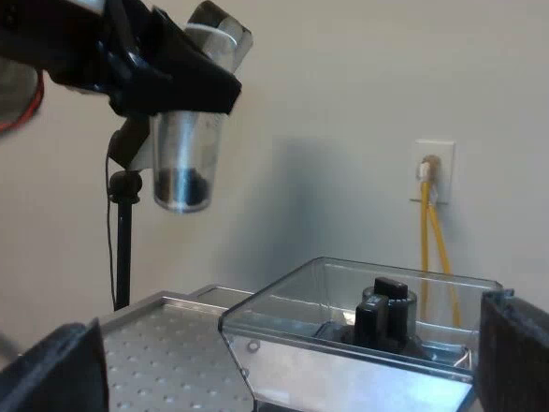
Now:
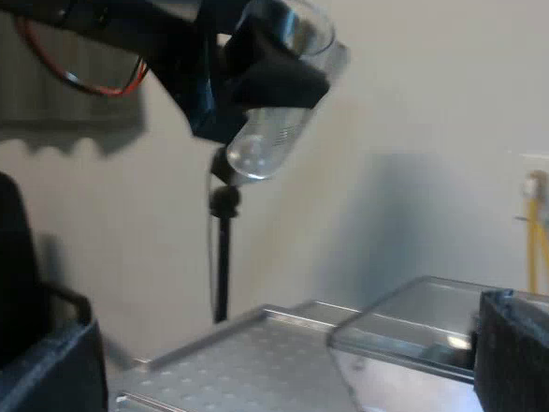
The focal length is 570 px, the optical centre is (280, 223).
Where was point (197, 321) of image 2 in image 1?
[98, 312]
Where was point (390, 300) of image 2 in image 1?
[285, 281]
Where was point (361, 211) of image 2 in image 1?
[265, 195]
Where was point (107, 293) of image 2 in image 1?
out of view
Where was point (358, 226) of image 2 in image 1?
[263, 210]
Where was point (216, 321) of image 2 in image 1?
[115, 310]
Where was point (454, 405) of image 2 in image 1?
[342, 381]
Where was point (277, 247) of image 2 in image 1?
[181, 233]
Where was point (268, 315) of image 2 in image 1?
[166, 302]
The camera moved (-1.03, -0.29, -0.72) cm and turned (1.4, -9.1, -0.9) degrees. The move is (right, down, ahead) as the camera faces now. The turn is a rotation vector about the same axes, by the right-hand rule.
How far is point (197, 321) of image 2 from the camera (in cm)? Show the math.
In image 1: (98, 312)
Lens distortion: small
Without the rotation = (98, 312) rotated by (-1.4, 9.1, 0.9) degrees = (192, 321)
Shift in x = 192 - 197 = -5 px, too small to triangulate
Depth ≈ 164.3 cm
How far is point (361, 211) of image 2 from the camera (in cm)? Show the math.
In image 1: (265, 195)
Lens distortion: small
Without the rotation = (265, 195) rotated by (-1.4, 9.1, 0.9) degrees = (356, 209)
Shift in x = 356 - 361 = -5 px, too small to triangulate
Depth ≈ 129.1 cm
